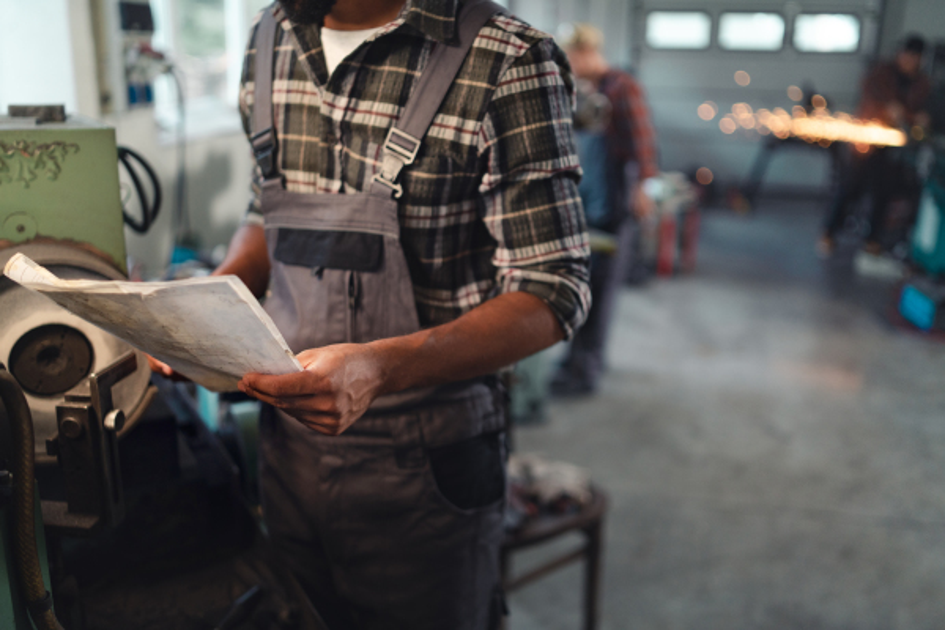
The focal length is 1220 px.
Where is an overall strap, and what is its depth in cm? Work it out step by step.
Pixel: (263, 96)
Edges: (263, 178), (265, 10)
Size in the image = sqrt((265 - 263)**2 + (178 - 10)**2) = 168 px
True size ~ 23.1 cm
Distance = focal length * true size / size in the image = 1220 * 23.1 / 168 = 167.8 cm
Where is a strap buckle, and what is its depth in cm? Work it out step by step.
Pixel: (397, 159)
Edges: (394, 197), (403, 133)
Size in the image = sqrt((403 - 394)**2 + (197 - 133)**2) = 65 px
True size ~ 8.3 cm
Distance = focal length * true size / size in the image = 1220 * 8.3 / 65 = 155.8 cm
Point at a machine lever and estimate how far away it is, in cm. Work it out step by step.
Pixel: (90, 454)
Edges: (77, 533), (106, 367)
Size in the image = sqrt((106 - 77)**2 + (533 - 367)**2) = 169 px
True size ~ 19.6 cm
Distance = focal length * true size / size in the image = 1220 * 19.6 / 169 = 141.5 cm
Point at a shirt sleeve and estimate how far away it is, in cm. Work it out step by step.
Pixel: (536, 185)
Edges: (526, 52), (567, 336)
Size in the image = sqrt((567 - 526)**2 + (336 - 52)**2) = 287 px
True size ~ 36.5 cm
Distance = focal length * true size / size in the image = 1220 * 36.5 / 287 = 155.2 cm
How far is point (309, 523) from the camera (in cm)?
165.3
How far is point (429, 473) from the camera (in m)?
1.598
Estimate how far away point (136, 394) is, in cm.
156.1
